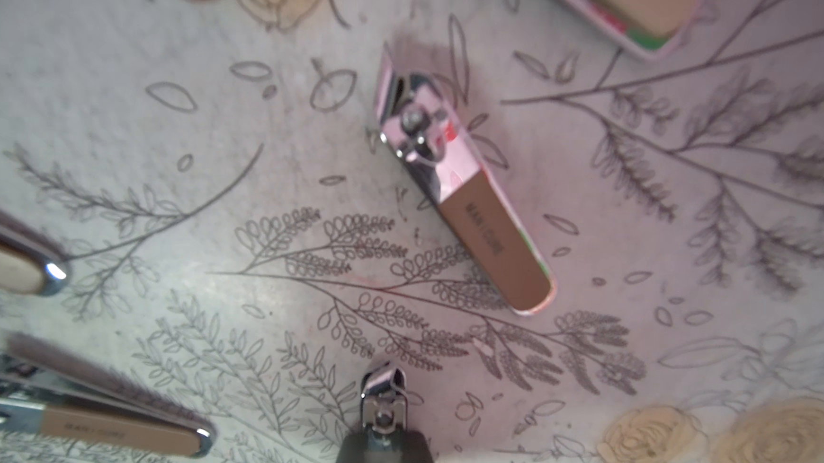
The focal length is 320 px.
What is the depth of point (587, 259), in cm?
7.6
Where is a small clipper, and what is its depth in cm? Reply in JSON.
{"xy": [423, 133], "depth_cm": 5.4}
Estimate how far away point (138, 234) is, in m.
0.072
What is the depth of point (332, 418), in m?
0.094
